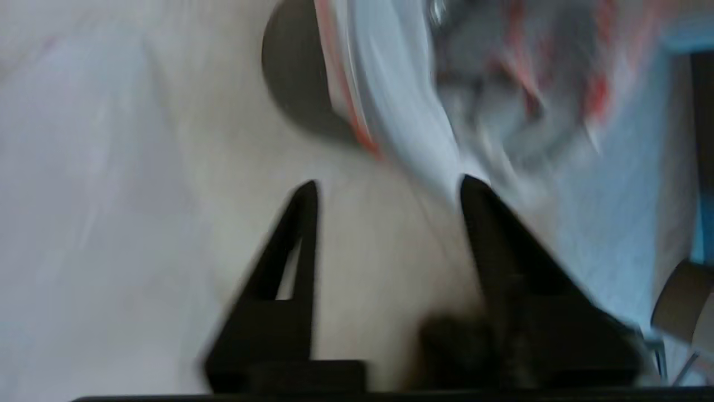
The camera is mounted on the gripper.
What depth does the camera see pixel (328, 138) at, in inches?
20.4
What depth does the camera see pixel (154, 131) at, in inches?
16.4
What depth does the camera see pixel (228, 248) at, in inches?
18.4
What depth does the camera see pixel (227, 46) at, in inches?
17.5
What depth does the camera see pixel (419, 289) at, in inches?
26.2
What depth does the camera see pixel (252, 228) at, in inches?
19.2
